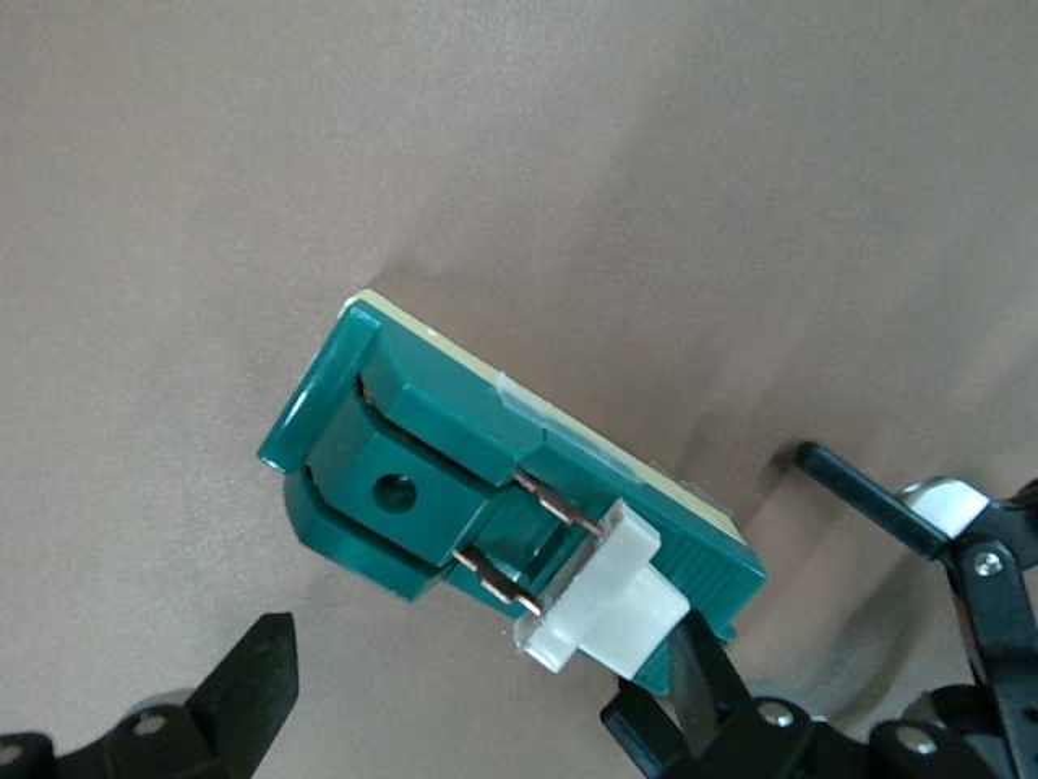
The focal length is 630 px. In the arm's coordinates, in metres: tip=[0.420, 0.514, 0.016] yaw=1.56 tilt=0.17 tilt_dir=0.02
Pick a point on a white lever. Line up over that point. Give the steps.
White lever: at (602, 596)
Where the gripper would land: (484, 583)
Offset right in the image ≈ 0.028 m
Offset up in the image ≈ 0.025 m (measured in the arm's xy plane; from this camera angle, the point appears below the landing spot)
Image right, in the arm's axes = (cos(yaw), sin(yaw)) = (cos(1.56), sin(1.56)) = (0.011, 1.000)
Image up, in the arm's axes = (-sin(yaw), cos(yaw)) = (-1.000, 0.011)
Move = offset right × image right + offset up × image up = 0.028 × (0.011, 1.000) + 0.025 × (-1.000, 0.011) = (-0.025, 0.028) m
New position = tip + move = (0.420, 0.514) + (-0.025, 0.028) = (0.395, 0.542) m
Distance to move = √((-0.025)² + 0.028²) = 0.038 m
Already lined up (within 0.02 m)? 0.038 ≥ 0.02, so no
